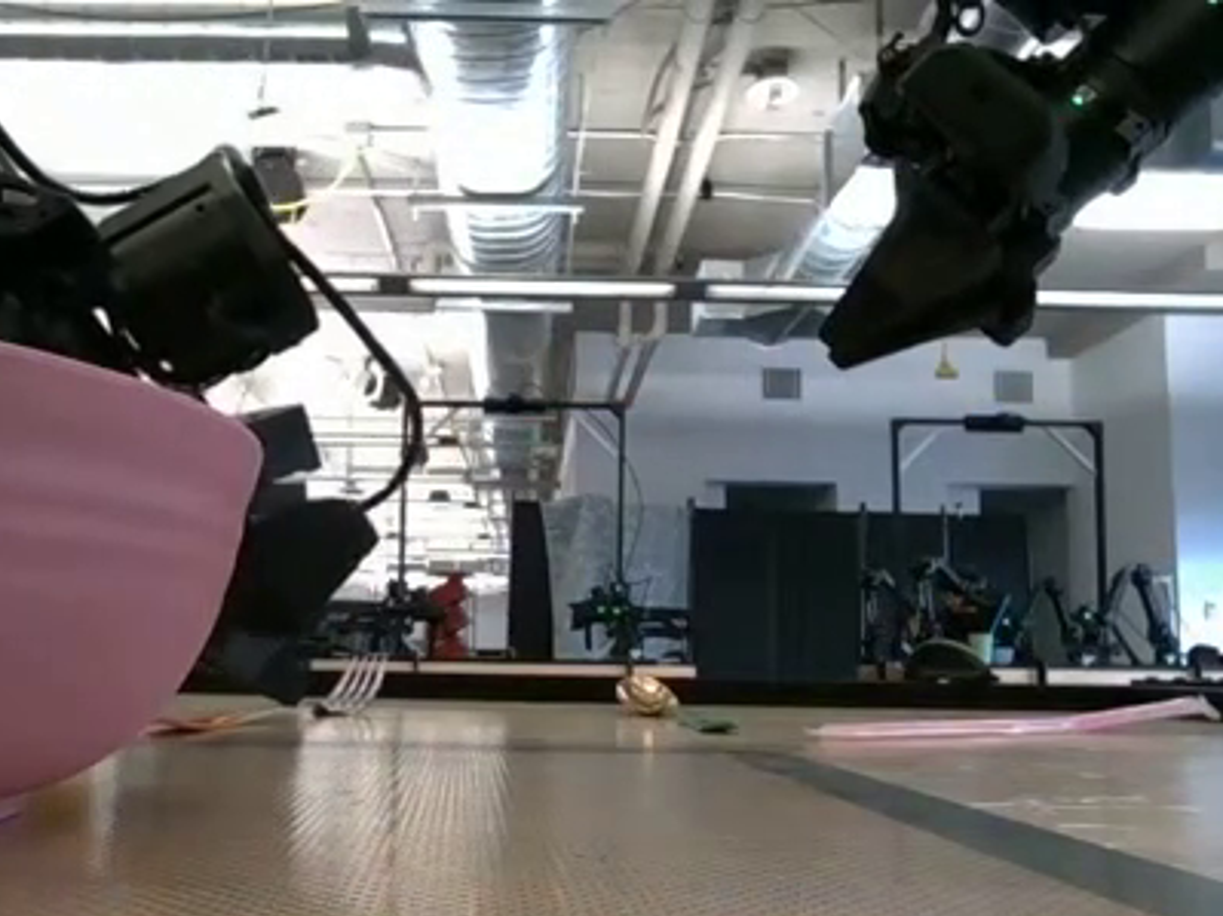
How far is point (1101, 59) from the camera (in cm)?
40.7
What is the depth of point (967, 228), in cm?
40.1
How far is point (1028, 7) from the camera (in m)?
0.434
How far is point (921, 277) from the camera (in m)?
0.423
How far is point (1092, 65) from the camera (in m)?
0.408
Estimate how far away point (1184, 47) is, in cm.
39.8
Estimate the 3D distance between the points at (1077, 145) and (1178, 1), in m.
0.064
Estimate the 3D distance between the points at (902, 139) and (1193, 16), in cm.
11.6
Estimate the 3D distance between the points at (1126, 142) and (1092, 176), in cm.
1.6
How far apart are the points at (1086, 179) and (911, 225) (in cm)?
7.0
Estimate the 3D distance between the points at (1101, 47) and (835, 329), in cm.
15.0
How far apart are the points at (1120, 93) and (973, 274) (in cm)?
8.8
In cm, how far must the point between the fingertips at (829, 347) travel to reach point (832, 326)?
1.8
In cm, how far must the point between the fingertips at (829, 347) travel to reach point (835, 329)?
1.8
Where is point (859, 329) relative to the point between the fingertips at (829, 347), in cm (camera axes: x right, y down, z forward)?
0.6, -0.3, -2.4
